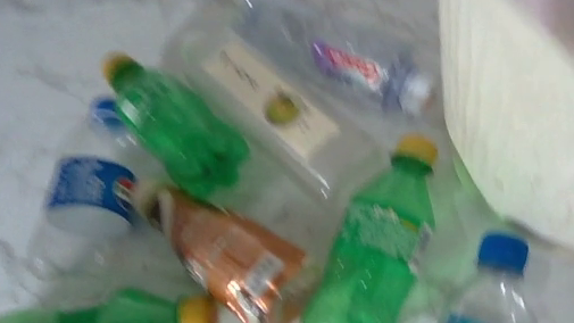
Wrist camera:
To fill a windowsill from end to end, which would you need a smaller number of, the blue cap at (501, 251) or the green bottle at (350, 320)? the green bottle
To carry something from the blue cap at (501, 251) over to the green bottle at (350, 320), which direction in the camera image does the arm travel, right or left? left
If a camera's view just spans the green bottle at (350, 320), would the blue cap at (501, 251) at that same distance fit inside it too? yes
